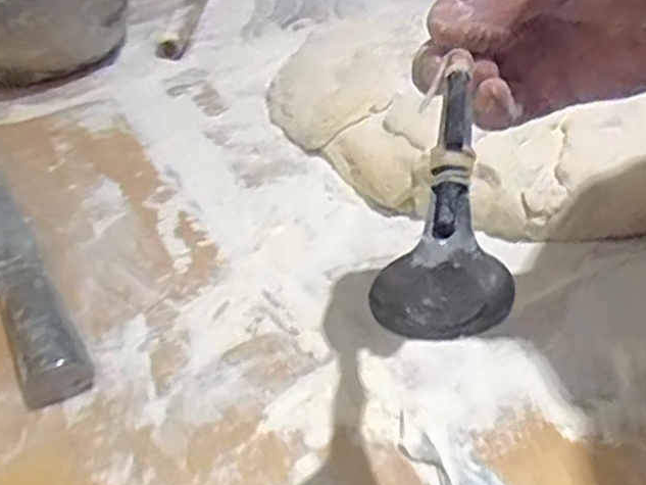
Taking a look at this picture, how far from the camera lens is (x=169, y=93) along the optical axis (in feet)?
1.988

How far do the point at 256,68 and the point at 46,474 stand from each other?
1.386ft

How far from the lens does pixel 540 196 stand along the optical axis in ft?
1.406

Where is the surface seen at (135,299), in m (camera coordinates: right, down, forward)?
(-0.109, 0.033, 0.406)

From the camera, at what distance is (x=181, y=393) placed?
349mm

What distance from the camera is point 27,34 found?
1.895 ft

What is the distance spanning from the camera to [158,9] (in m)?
0.745

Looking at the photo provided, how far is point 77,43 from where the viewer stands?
0.615 m

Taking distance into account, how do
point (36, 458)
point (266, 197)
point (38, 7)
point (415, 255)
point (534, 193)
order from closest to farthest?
point (415, 255) < point (36, 458) < point (534, 193) < point (266, 197) < point (38, 7)

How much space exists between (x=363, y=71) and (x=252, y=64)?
0.137m

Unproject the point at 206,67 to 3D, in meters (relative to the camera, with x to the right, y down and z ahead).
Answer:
(-0.104, -0.155, 0.639)

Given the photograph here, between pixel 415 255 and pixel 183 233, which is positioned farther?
pixel 183 233

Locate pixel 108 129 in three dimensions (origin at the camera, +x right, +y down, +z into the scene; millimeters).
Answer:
(-169, -88, 557)

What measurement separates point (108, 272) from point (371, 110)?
220mm

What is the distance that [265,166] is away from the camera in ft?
1.700

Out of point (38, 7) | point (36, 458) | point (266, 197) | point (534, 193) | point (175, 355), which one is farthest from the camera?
point (38, 7)

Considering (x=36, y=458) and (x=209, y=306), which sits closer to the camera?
(x=36, y=458)

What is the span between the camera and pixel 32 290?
1.234ft

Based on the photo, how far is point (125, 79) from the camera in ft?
2.042

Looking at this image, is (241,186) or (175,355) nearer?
(175,355)

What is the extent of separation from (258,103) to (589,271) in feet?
0.981

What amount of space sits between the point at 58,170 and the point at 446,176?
1.181 ft

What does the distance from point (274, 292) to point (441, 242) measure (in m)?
0.185
